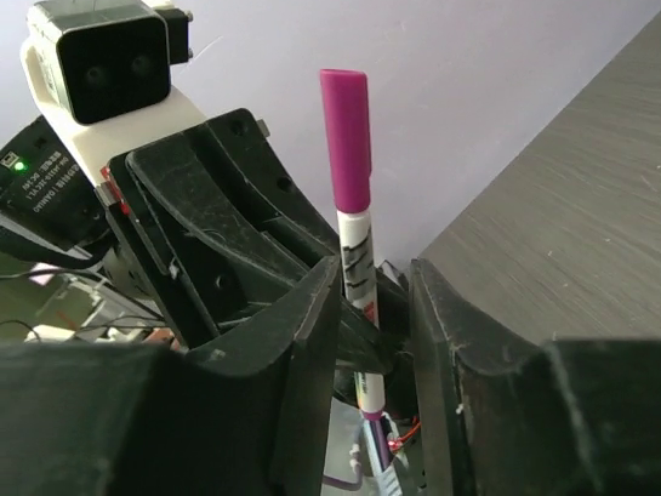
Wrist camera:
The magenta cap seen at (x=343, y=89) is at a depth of 11.9 cm.
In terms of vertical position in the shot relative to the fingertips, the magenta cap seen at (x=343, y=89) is further up.
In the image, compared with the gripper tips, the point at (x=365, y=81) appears higher.
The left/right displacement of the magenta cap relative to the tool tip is 0.7 cm to the left.
